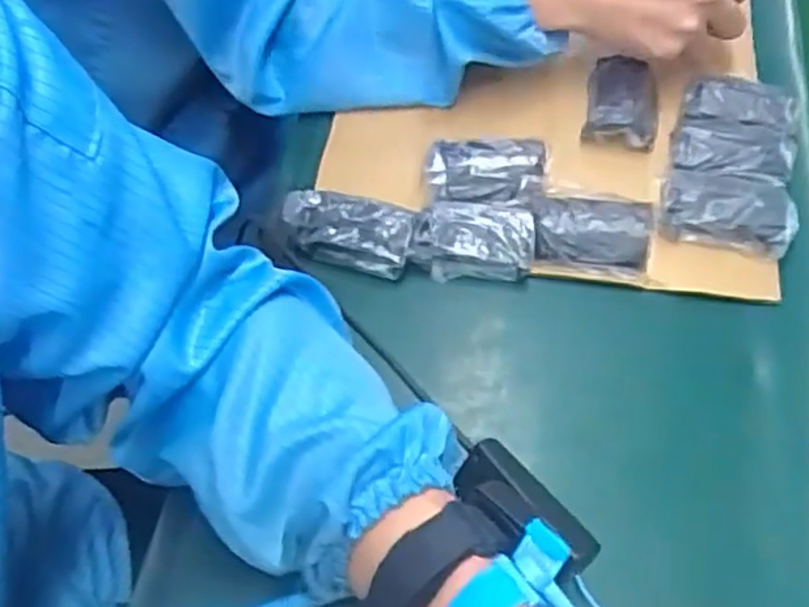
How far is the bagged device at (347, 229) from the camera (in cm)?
50.0
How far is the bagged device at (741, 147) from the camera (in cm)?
52.6
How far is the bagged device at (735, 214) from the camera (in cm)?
50.7
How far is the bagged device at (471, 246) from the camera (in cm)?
49.5
